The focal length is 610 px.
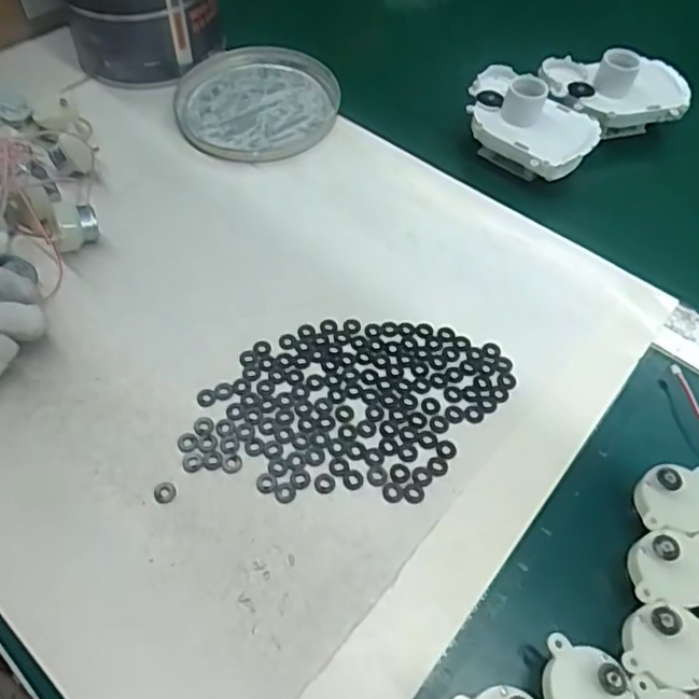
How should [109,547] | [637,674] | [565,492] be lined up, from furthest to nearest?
[565,492]
[109,547]
[637,674]

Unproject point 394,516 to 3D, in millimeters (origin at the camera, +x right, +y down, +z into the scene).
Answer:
(22, 83, 317)

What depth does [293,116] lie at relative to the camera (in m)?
0.475

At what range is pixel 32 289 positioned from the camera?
350 mm

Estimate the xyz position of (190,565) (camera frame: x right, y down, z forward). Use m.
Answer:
(-0.076, 0.103, 0.295)

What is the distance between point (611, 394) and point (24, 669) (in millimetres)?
326

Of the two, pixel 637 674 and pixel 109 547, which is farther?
pixel 109 547

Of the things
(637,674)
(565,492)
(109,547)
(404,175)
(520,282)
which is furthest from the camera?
(404,175)

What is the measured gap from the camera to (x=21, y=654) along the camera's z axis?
10.83 inches

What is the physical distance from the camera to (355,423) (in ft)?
1.120

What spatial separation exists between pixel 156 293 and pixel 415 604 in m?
0.233

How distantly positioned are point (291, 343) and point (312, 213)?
106 mm

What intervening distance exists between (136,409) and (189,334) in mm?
56

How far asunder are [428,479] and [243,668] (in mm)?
124

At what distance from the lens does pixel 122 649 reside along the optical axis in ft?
0.910

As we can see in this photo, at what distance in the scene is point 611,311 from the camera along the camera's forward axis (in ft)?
1.285

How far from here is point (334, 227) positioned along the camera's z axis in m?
0.415

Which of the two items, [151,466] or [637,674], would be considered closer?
[637,674]

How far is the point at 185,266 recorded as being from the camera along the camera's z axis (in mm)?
395

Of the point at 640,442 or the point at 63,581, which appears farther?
the point at 640,442

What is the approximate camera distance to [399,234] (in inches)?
16.47

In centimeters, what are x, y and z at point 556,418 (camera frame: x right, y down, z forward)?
(11.3, 3.7, 35.1)

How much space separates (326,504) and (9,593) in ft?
0.510
